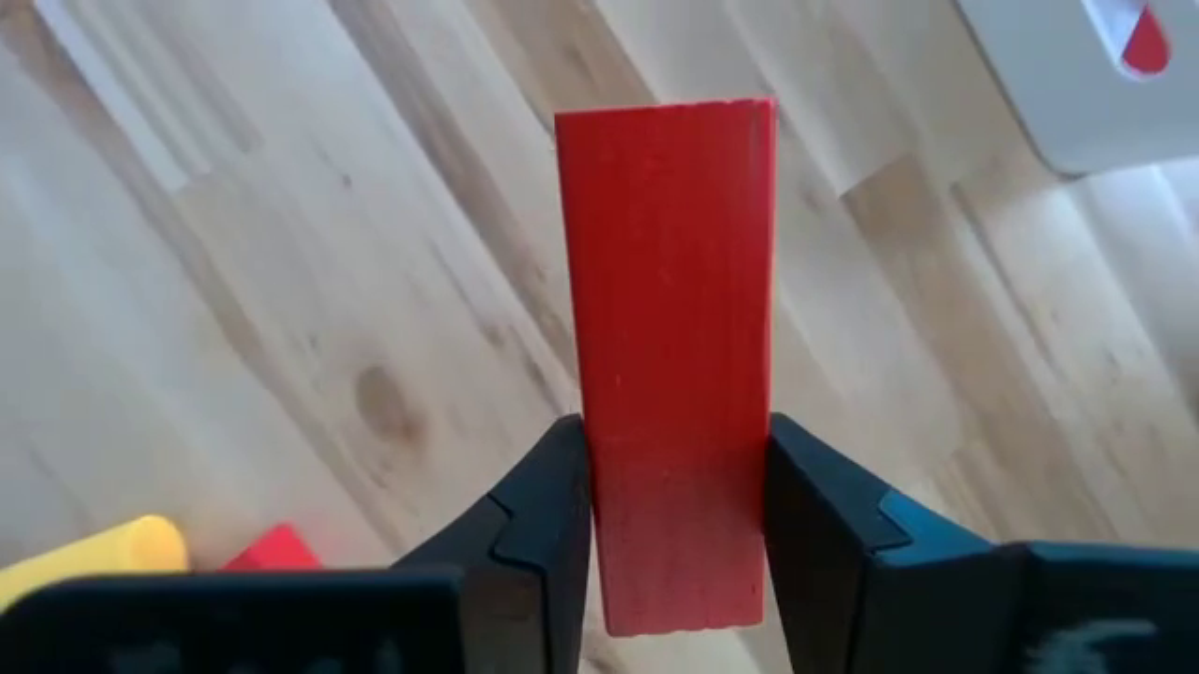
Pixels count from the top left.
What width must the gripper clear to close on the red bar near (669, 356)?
~0.028 m
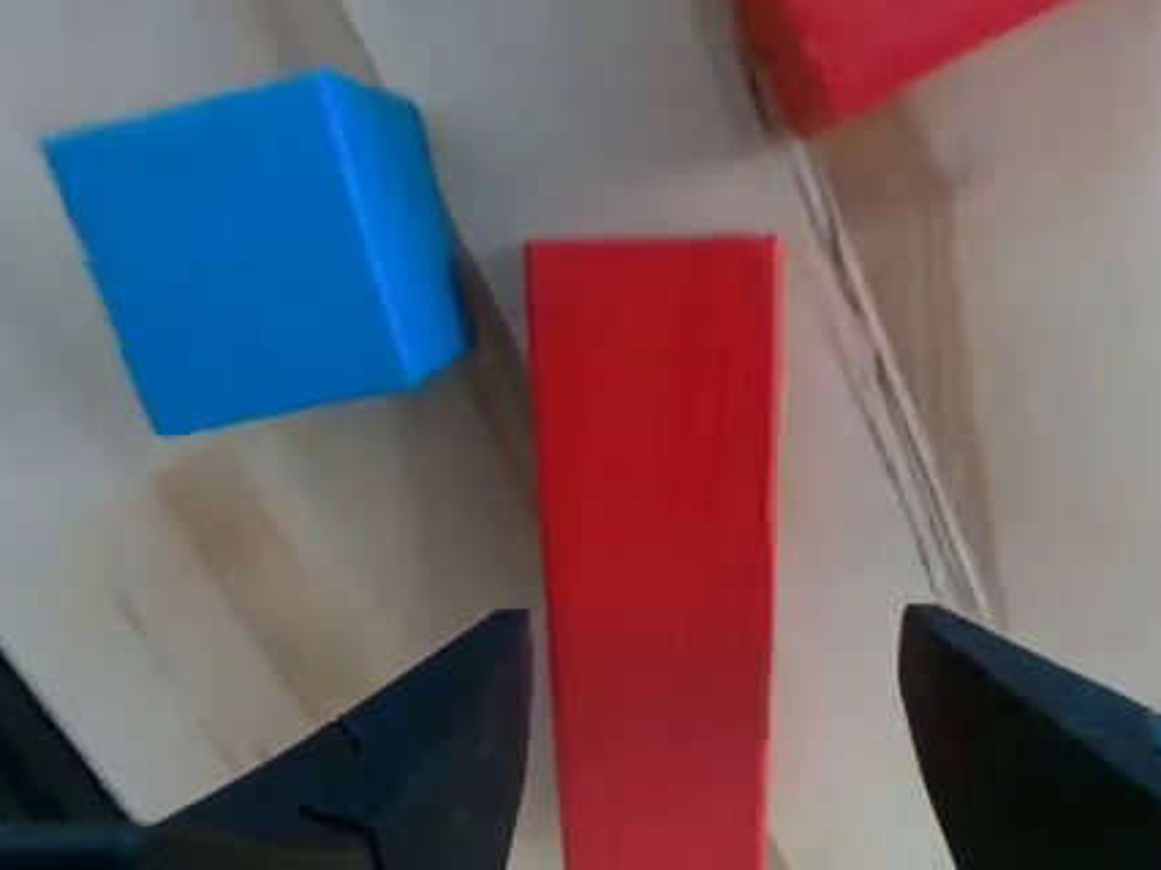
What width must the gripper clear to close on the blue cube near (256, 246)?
~0.039 m
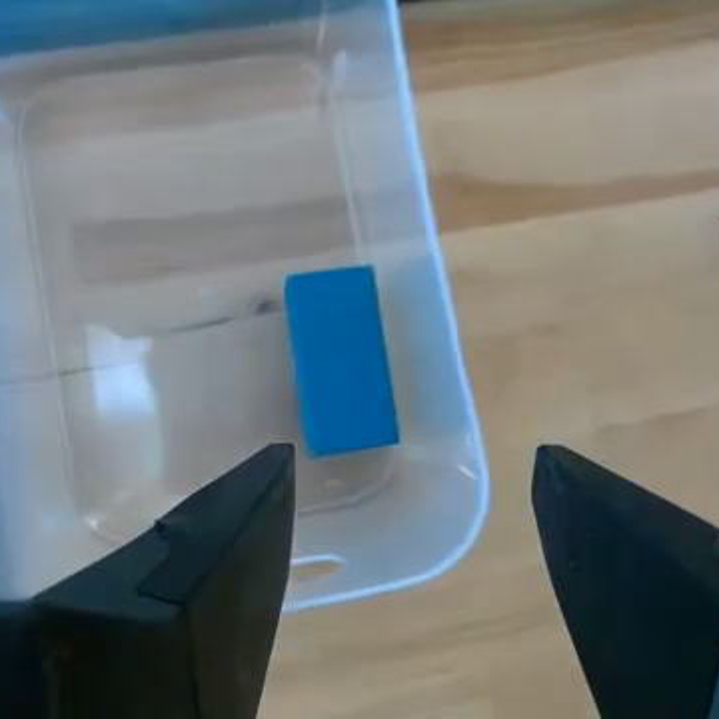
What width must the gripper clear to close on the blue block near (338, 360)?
~0.031 m
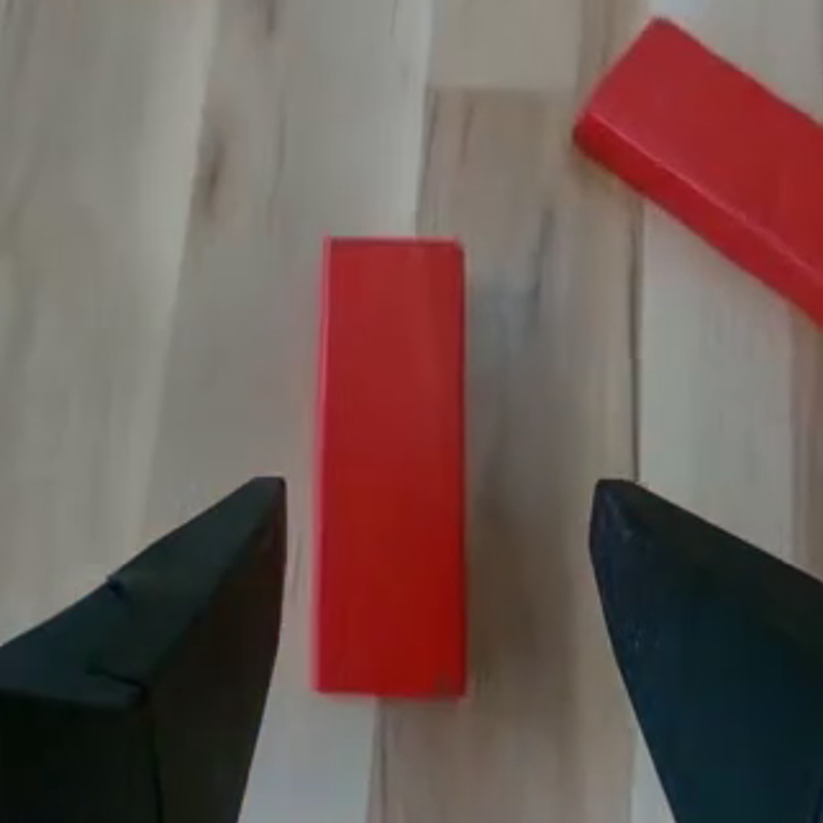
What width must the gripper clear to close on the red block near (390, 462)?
~0.024 m
